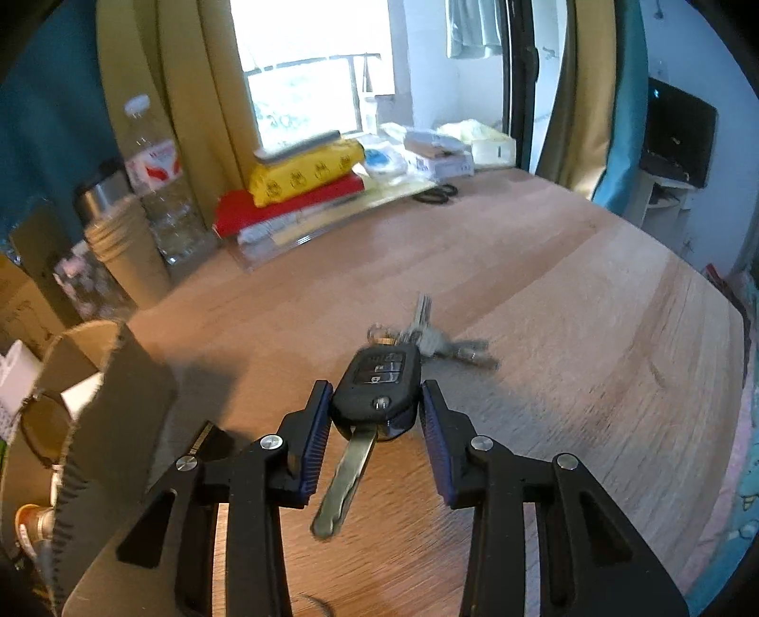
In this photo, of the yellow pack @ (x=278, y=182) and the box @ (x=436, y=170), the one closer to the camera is the yellow pack.
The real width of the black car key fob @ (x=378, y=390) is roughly 32 mm.
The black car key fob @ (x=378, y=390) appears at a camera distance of 109 mm.
